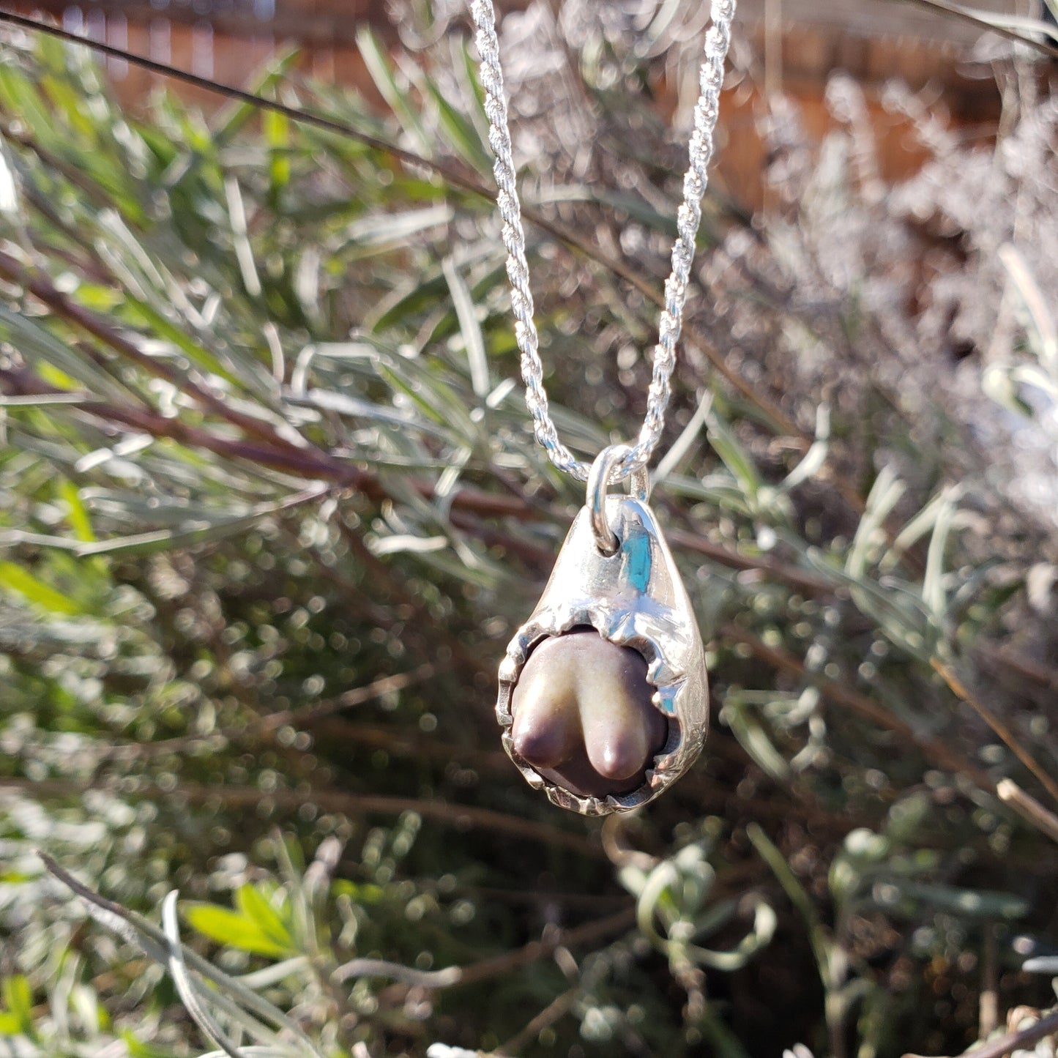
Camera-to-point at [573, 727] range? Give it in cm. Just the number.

13.8

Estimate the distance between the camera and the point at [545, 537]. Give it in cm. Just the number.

20.2

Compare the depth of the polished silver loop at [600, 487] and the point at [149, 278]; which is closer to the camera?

polished silver loop at [600, 487]

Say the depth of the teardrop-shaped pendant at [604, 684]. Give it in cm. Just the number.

13.8

